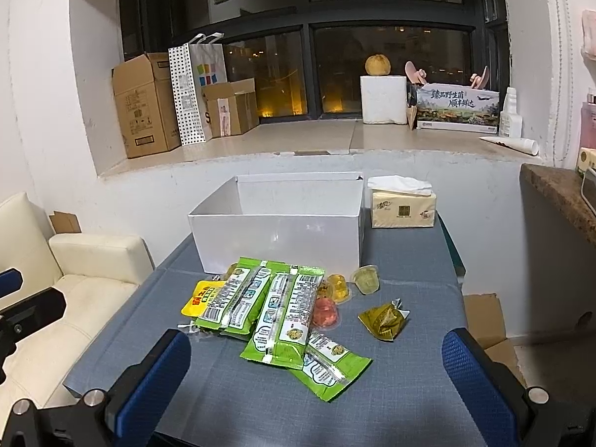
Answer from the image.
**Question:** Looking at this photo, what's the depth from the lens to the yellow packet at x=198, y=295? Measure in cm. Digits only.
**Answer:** 44.1

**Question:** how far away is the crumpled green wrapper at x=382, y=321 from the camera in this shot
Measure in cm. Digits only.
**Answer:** 36.9

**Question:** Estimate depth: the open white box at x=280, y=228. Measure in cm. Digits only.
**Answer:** 46.0

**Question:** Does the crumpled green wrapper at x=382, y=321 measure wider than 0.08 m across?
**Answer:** no

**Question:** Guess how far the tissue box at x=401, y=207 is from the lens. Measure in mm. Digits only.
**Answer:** 601

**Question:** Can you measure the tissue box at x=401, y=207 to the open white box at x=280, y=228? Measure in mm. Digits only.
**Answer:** 275

